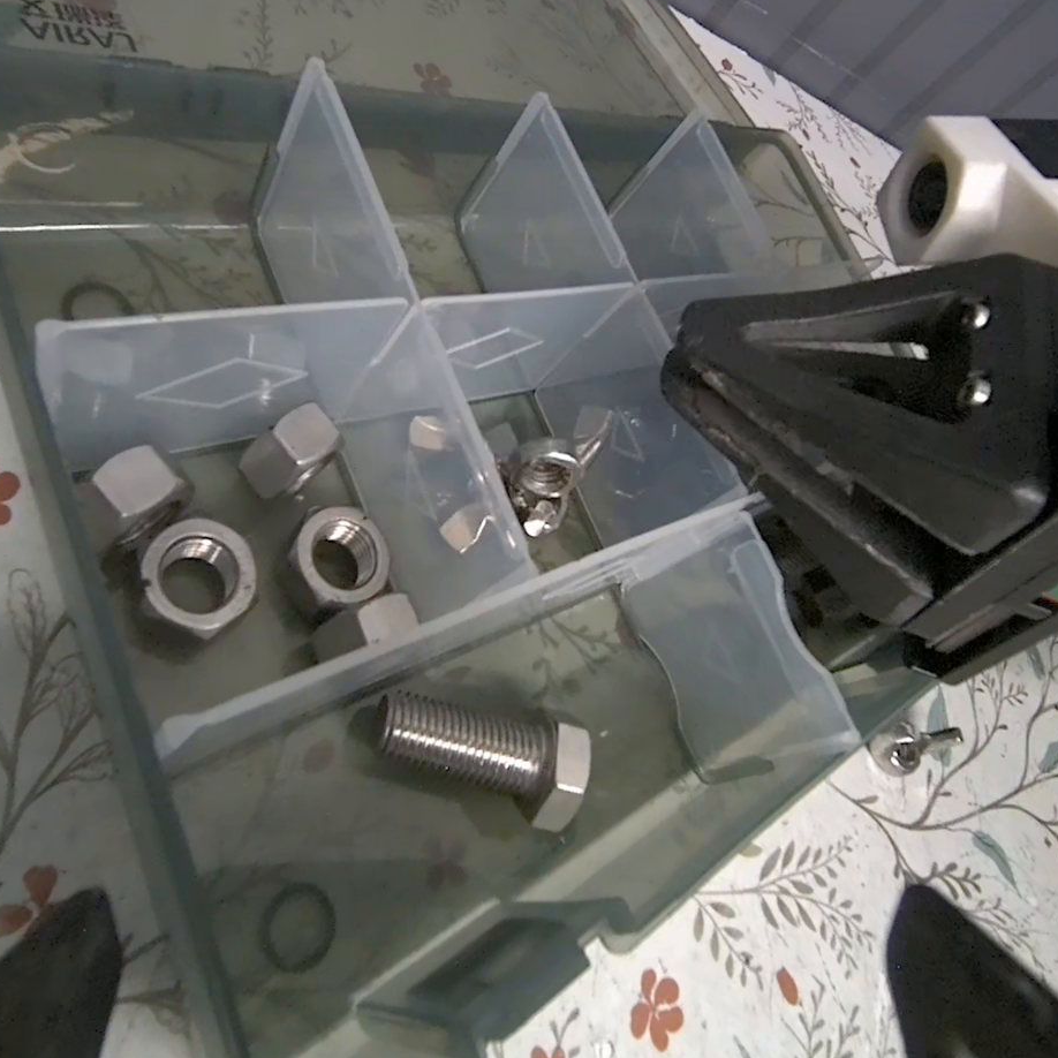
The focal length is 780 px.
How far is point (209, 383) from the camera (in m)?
0.161
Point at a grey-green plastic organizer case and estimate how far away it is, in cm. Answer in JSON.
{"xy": [243, 246], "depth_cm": 21.9}
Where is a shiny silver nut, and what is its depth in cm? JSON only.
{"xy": [289, 452], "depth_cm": 17.4}
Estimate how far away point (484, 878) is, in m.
0.186
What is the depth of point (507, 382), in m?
0.236
